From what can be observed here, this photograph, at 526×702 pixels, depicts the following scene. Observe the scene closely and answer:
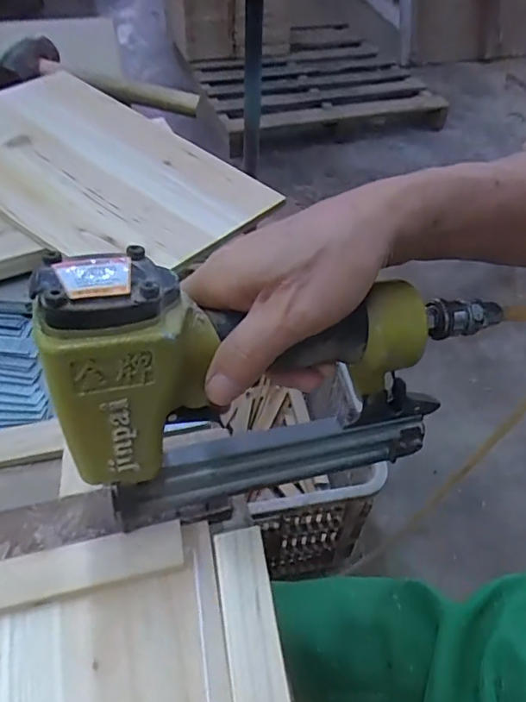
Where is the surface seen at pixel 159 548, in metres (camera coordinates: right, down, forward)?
(-0.061, 0.117, 0.316)

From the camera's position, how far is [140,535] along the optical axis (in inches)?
12.57

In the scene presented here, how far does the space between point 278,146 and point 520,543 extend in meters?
1.69

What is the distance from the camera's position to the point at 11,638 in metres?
0.29

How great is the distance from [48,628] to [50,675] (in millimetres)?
23

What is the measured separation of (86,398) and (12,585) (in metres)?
0.15

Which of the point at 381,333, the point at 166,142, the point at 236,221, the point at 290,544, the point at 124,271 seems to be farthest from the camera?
the point at 290,544

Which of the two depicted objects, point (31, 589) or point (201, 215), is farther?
point (201, 215)

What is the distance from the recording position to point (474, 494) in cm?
111.6

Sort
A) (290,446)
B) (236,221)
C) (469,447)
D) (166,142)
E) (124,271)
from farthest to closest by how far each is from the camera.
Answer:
(469,447), (166,142), (236,221), (290,446), (124,271)

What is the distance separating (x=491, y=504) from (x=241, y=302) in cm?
105.0

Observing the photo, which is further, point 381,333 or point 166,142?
point 166,142

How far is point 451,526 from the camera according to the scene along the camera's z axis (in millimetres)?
1024

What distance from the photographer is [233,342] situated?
245 mm

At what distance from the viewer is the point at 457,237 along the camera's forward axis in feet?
0.91

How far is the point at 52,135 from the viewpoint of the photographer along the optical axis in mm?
603

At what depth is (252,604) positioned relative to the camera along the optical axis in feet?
0.96

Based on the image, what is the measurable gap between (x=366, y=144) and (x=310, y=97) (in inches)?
15.93

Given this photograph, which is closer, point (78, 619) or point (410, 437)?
point (78, 619)

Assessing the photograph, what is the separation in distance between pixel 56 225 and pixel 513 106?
2.36 m

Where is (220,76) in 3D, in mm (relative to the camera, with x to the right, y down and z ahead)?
(-177, -1142, 2207)

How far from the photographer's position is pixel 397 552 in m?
0.98

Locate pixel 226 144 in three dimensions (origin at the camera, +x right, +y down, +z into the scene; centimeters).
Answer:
(-13.6, -76.4, 196.4)
